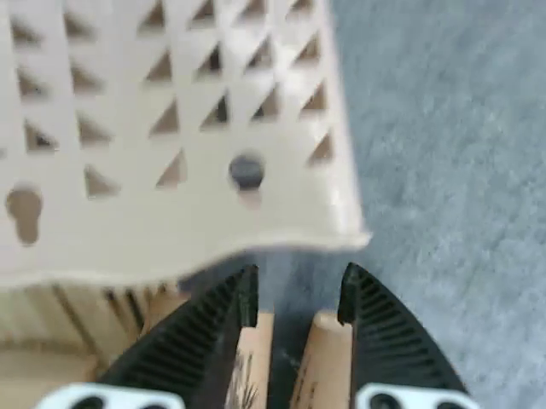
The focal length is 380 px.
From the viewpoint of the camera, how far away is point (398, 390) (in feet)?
0.255

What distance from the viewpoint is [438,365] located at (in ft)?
0.278

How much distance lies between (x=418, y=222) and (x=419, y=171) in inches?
1.07

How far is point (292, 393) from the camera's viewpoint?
204mm

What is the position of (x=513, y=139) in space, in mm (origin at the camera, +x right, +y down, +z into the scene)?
(123, -35, 206)

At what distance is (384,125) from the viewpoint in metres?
0.202

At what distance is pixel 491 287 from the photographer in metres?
0.209

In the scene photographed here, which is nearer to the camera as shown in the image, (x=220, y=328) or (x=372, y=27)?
(x=220, y=328)

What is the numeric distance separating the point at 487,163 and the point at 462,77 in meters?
0.047

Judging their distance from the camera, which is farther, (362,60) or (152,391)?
(362,60)

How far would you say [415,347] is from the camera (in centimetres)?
9.1

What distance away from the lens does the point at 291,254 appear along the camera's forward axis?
0.662 ft

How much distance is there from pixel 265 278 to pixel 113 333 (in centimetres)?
8.2

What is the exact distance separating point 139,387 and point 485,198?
0.632ft

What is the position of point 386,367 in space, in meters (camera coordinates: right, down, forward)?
(0.022, 0.035, 0.084)

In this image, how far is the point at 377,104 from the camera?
0.201 meters
